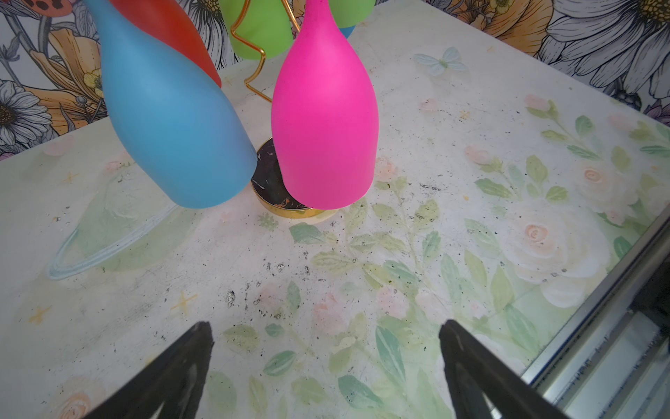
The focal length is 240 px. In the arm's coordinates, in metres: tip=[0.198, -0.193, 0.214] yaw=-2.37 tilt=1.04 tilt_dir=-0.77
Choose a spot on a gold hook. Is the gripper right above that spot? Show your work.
Gold hook: pixel (252, 45)
Going straight down, the gripper lands at: (332, 354)
Offset right in the image ≈ -0.074 m
Offset up in the image ≈ 0.255 m
Image right, in the arm's axes = (cos(yaw), sin(yaw)) = (cos(-2.37), sin(-2.37)) = (-0.717, -0.697)
Image up, in the arm's axes = (-sin(yaw), cos(yaw)) = (0.697, -0.717)
Move = offset right * image right + offset up * image up = -0.074 * (-0.717, -0.697) + 0.255 * (0.697, -0.717) = (0.231, -0.131) m
Goal = tip + move = (0.198, -0.193) + (0.231, -0.131) = (0.429, -0.324) m
Length of the move = sqrt(0.231^2 + (-0.131)^2) = 0.266 m
Lined up (within 0.02 m)? 0.266 >= 0.02, so no
